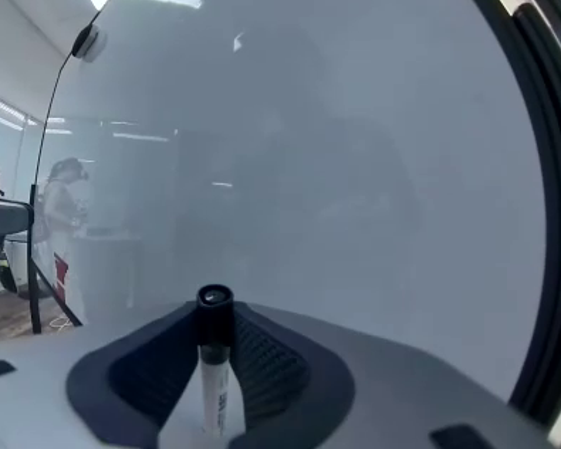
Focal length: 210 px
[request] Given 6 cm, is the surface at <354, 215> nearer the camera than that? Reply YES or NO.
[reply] NO
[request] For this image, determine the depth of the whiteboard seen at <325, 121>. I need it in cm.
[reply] The depth is 12 cm.
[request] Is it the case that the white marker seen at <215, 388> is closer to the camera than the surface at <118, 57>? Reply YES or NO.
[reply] YES
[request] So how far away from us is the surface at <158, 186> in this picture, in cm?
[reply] Looks like 18 cm.
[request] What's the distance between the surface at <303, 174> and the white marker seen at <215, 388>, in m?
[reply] Straight line: 0.14 m.
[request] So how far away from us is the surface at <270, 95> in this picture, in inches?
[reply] 5 in from the camera.
